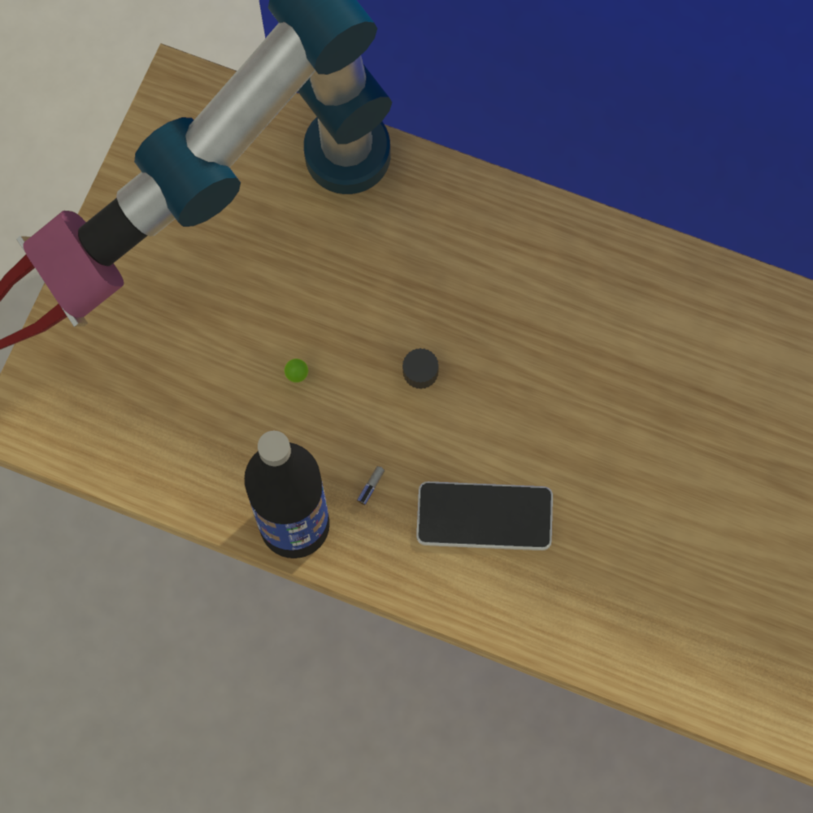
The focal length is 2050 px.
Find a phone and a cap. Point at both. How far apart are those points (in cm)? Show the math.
Phone: at (484, 515), depth ≈ 220.5 cm
Cap: at (420, 368), depth ≈ 224.0 cm
Offset across the image ≈ 17.3 cm
Depth offset = 224.0 - 220.5 = 3.5 cm
Distance = sqrt(offset across the image^2 + depth offset^2) = sqrt(17.3^2 + 3.5^2) = 17.7 cm
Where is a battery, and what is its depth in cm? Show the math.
Location: (371, 485)
Edge pixels: (361, 502), (381, 467)
Size in pixels = sqrt((381 - 361)^2 + (502 - 467)^2) = 40 px
True size ≈ 4.4 cm
Distance = focal length * true size / size in pixels = 2050 * 4.4 / 40 = 225.5 cm
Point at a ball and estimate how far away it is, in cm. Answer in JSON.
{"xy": [296, 370], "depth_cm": 223.9}
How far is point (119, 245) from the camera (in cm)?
206.9
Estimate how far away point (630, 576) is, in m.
2.191
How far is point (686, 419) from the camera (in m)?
2.243
